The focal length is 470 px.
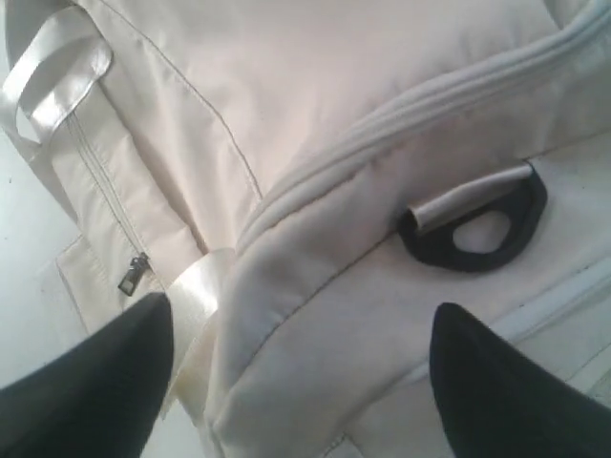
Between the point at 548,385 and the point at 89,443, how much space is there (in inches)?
3.05

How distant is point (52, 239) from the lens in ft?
1.338

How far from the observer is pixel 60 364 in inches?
3.24

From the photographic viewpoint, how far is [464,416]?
9.9 cm

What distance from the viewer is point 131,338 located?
93mm

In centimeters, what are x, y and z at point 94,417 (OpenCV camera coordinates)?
(-3.4, 3.4, 7.8)

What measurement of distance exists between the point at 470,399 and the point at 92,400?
71 millimetres

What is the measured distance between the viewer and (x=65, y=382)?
76 mm

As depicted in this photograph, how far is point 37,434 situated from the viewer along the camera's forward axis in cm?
6.1

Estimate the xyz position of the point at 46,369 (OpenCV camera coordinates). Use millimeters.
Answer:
(-44, 27, 81)

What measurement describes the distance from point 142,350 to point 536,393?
0.243ft

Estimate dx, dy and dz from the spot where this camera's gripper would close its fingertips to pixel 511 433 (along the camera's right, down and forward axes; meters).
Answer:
(0.035, 0.006, -0.040)

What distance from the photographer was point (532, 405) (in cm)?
7.5

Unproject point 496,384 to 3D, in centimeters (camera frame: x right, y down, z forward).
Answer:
(3.5, 3.2, 8.6)

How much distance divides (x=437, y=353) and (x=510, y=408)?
0.112 ft

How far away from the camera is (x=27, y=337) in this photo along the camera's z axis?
38.2cm

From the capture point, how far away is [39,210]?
0.424 meters

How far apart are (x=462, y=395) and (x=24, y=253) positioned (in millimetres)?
415
